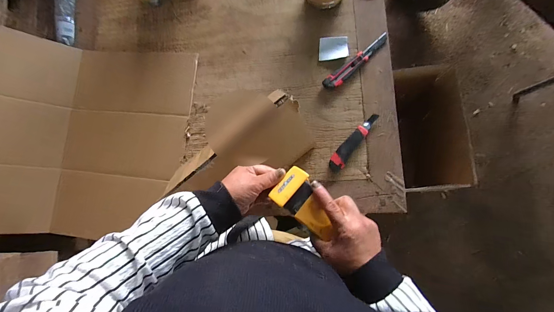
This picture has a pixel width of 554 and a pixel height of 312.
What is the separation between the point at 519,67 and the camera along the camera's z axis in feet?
3.786

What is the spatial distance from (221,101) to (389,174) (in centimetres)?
51.1

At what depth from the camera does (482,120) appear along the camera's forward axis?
46.81 inches

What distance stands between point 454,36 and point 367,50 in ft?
2.984

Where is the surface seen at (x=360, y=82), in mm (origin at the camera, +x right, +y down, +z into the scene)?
(228, -199, 658)

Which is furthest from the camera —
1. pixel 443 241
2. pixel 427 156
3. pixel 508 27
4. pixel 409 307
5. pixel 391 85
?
pixel 443 241

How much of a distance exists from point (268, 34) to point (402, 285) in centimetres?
67.5

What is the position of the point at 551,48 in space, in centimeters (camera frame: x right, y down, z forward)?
(122.8, -48.2, 108.3)

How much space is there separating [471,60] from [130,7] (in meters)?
1.463

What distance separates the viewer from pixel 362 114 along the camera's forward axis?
0.648 metres

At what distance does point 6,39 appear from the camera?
686 mm

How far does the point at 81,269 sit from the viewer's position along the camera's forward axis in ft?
0.877

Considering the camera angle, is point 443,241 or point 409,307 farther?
point 443,241

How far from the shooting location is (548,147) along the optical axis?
1134mm

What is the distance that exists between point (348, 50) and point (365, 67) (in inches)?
2.54

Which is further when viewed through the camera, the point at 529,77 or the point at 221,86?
the point at 529,77

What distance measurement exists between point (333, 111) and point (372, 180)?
0.687 ft

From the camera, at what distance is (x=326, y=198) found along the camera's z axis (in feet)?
1.175

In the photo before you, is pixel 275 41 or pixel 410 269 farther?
pixel 410 269

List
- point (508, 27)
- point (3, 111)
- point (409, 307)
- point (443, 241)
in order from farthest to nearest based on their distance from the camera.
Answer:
point (443, 241)
point (508, 27)
point (3, 111)
point (409, 307)

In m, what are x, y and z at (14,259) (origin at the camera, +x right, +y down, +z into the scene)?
(-0.712, 0.279, 0.656)

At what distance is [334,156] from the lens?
0.643 metres

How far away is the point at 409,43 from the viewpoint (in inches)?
47.41
